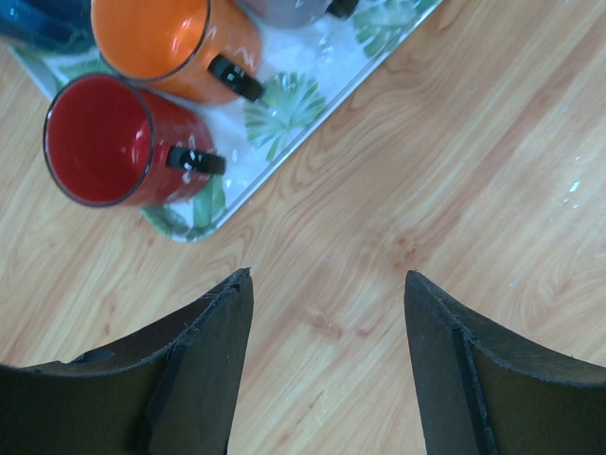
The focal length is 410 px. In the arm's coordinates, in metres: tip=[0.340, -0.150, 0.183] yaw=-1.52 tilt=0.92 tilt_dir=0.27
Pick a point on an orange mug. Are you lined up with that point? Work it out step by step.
Orange mug: pixel (180, 45)
Where the gripper would land if lowered vertically: (389, 255)
Offset right in the image ≈ -0.160 m
Offset up in the image ≈ 0.162 m
Image right, in the arm's axes = (cos(yaw), sin(yaw)) = (cos(-1.52), sin(-1.52)) = (0.051, -0.999)
Image up, in the arm's axes = (-sin(yaw), cos(yaw)) = (0.999, 0.051)
Move = offset right × image right + offset up × image up = -0.160 × (0.051, -0.999) + 0.162 × (0.999, 0.051) = (0.154, 0.168) m
New position = tip + move = (0.340, -0.150) + (0.154, 0.168) = (0.494, 0.018) m
Distance to move = √(0.154² + 0.168²) = 0.228 m
Lined up (within 0.02 m)? 0.228 ≥ 0.02, so no
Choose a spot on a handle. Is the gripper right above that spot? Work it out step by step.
Handle: pixel (224, 70)
Where the gripper would land if lowered vertically: (389, 255)
Offset right in the image ≈ -0.093 m
Offset up in the image ≈ 0.117 m
Image right, in the arm's axes = (cos(yaw), sin(yaw)) = (cos(-1.52), sin(-1.52)) = (0.051, -0.999)
Image up, in the arm's axes = (-sin(yaw), cos(yaw)) = (0.999, 0.051)
Move = offset right × image right + offset up × image up = -0.093 × (0.051, -0.999) + 0.117 × (0.999, 0.051) = (0.112, 0.099) m
New position = tip + move = (0.340, -0.150) + (0.112, 0.099) = (0.452, -0.051) m
Distance to move = √(0.112² + 0.099²) = 0.149 m
Lined up (within 0.02 m)? 0.149 ≥ 0.02, so no
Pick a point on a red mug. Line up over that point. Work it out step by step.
Red mug: pixel (127, 142)
Where the gripper would land if lowered vertically: (389, 255)
Offset right in the image ≈ -0.214 m
Offset up in the image ≈ 0.089 m
Image right, in the arm's axes = (cos(yaw), sin(yaw)) = (cos(-1.52), sin(-1.52)) = (0.051, -0.999)
Image up, in the arm's axes = (-sin(yaw), cos(yaw)) = (0.999, 0.051)
Move = offset right × image right + offset up × image up = -0.214 × (0.051, -0.999) + 0.089 × (0.999, 0.051) = (0.078, 0.218) m
New position = tip + move = (0.340, -0.150) + (0.078, 0.218) = (0.418, 0.068) m
Distance to move = √(0.078² + 0.218²) = 0.232 m
Lined up already (within 0.02 m)? 0.232 ≥ 0.02, so no
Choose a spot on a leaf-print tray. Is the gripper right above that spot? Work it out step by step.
Leaf-print tray: pixel (325, 56)
Where the gripper would land if lowered vertically: (389, 255)
Offset right in the image ≈ -0.049 m
Offset up in the image ≈ 0.153 m
Image right, in the arm's axes = (cos(yaw), sin(yaw)) = (cos(-1.52), sin(-1.52)) = (0.051, -0.999)
Image up, in the arm's axes = (-sin(yaw), cos(yaw)) = (0.999, 0.051)
Move = offset right × image right + offset up × image up = -0.049 × (0.051, -0.999) + 0.153 × (0.999, 0.051) = (0.150, 0.057) m
New position = tip + move = (0.340, -0.150) + (0.150, 0.057) = (0.490, -0.093) m
Distance to move = √(0.150² + 0.057²) = 0.160 m
Lined up (within 0.02 m)? 0.160 ≥ 0.02, so no
